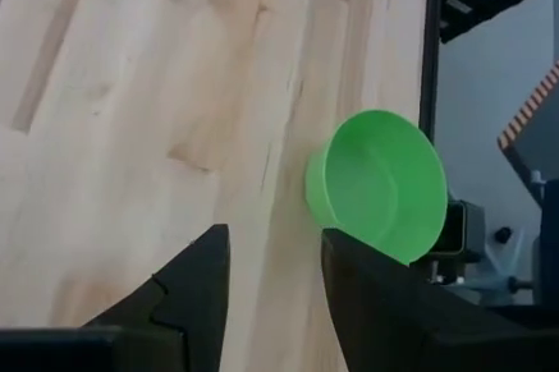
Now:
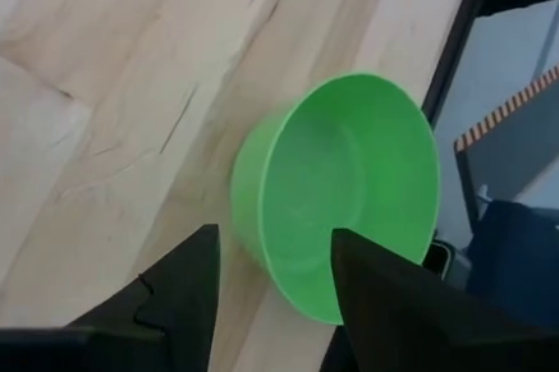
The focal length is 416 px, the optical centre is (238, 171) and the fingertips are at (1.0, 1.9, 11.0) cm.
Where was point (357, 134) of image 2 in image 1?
[380, 153]
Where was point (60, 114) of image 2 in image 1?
[204, 182]
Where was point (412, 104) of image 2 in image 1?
[410, 124]
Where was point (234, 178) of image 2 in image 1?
[307, 195]
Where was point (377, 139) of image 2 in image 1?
[392, 151]
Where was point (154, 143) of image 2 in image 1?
[255, 185]
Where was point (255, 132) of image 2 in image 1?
[311, 164]
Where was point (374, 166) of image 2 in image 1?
[397, 170]
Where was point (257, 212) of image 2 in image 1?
[332, 216]
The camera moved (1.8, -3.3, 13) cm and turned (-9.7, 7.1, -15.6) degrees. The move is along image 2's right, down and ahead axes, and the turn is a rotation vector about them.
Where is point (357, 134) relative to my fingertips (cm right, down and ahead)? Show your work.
Match in image 1: (380, 153)
Lens distortion: small
Without the rotation = (380, 153) rotated by (9.7, -7.1, 15.6) degrees = (336, 116)
Parallax in x = 336 - 357 = -21 px
Pixels from centre = 336 - 238 = 98 px
Depth = (focal length * move right - pixels from centre * move ahead) / parallax = (416 * 1.8 - 98 * 13) / (-21) = (748.8 - 1274) / (-21) = -525.2 / (-21) = 25.0 cm
Right of the camera = (x - centre x) * depth / focal length = (357 - 238) * 25.0 / 416 = 7.2 cm
Down from the camera = (y - centre y) * depth / focal length = (134 - 171) * 25.0 / 416 = -2.2 cm
From the fingertips = (right, down, depth) - fingertips = (7.2, -2.2, 25.0) - (1.0, 1.9, 11.0) = (6.2, -4.1, 14.0) cm
Is that point where the fingertips would close? no
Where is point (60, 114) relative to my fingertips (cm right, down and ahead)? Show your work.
Match in image 1: (204, 182)
Lens distortion: small
Without the rotation = (204, 182) rotated by (9.7, -7.1, 15.6) degrees = (159, 94)
Parallax in x = 159 - 60 = 99 px
Pixels from centre = 159 - 238 = -79 px
Depth = (focal length * move right - pixels from centre * move ahead) / parallax = (416 * 1.8 - (-79) * 13) / 99 = (748.8 - (-1027)) / 99 = 1775.8 / 99 = 17.9 cm
Right of the camera = (x - centre x) * depth / focal length = (60 - 238) * 17.9 / 416 = -7.7 cm
Down from the camera = (y - centre y) * depth / focal length = (114 - 171) * 17.9 / 416 = -2.5 cm
From the fingertips = (right, down, depth) - fingertips = (-7.7, -2.5, 17.9) - (1.0, 1.9, 11.0) = (-8.7, -4.4, 6.9) cm
Is that point where the fingertips would close? no
